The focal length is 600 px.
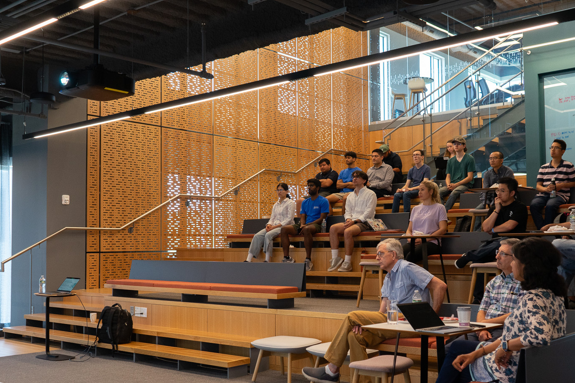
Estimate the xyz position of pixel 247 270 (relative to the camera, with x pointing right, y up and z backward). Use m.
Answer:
(-0.47, -0.92, -6.99)

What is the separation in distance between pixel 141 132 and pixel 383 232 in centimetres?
481

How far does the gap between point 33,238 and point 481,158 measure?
758cm

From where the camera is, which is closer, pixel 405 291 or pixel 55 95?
pixel 405 291

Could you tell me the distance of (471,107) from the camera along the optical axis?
11.1m

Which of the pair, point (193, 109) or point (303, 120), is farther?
point (303, 120)

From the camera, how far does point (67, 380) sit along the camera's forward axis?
562 cm

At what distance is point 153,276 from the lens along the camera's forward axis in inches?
319

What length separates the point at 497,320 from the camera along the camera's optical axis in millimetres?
3694

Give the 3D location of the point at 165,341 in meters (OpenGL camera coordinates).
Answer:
(-1.36, -1.68, -6.66)

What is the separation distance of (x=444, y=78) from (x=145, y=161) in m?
6.24

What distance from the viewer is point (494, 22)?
10932 millimetres

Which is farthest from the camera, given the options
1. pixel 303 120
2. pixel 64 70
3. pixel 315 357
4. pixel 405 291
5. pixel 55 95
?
pixel 303 120

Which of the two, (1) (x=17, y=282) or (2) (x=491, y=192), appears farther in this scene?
(1) (x=17, y=282)

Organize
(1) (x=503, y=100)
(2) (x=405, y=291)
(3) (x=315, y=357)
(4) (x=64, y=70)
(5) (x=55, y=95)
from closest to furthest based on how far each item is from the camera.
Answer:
(2) (x=405, y=291)
(3) (x=315, y=357)
(4) (x=64, y=70)
(5) (x=55, y=95)
(1) (x=503, y=100)

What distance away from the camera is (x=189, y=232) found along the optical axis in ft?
34.2

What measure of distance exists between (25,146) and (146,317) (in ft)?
13.5

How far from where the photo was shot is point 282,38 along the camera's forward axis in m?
6.99

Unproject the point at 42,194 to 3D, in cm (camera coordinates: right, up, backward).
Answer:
(-369, -5, -912)

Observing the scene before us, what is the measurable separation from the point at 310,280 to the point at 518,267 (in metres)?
5.09

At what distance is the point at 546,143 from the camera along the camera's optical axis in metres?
10.3

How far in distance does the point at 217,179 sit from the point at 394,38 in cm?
563

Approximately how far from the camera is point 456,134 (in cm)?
1130
